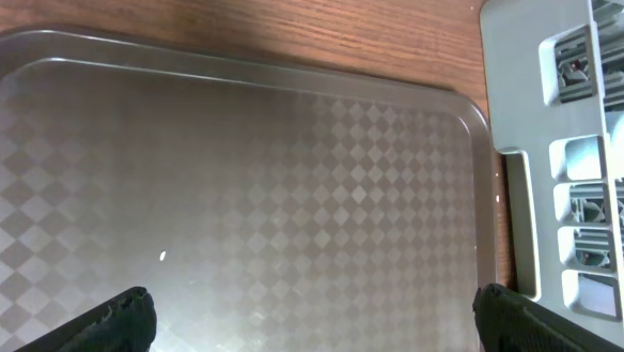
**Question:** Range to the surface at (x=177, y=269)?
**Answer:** Around 23.2 cm.

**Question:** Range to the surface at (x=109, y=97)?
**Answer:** Around 22.4 cm.

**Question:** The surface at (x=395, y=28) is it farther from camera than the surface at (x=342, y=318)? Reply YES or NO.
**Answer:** YES.

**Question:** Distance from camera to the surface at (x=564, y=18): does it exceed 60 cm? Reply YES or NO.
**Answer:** NO.

